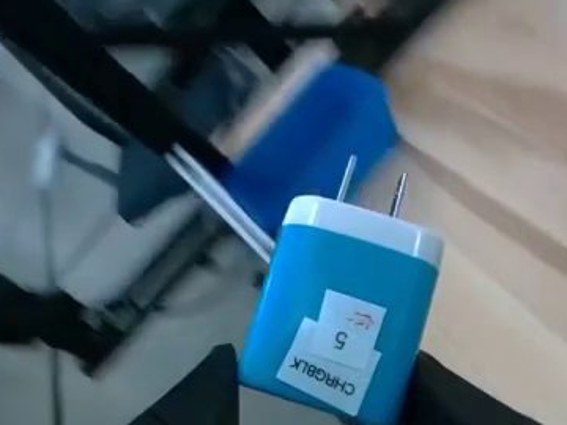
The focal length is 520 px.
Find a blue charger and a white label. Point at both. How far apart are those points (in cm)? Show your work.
Blue charger: pixel (352, 280), depth ≈ 8.7 cm
White label: pixel (337, 383), depth ≈ 8.4 cm
Gap across the image ≈ 1.7 cm
Depth gap = 8.7 − 8.4 = 0.3 cm
Total distance = √(gap across the image² + depth gap²) = √(1.7² + 0.3²) = 1.7 cm
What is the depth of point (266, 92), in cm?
63.9
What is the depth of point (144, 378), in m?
1.994
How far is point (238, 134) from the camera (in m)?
0.642
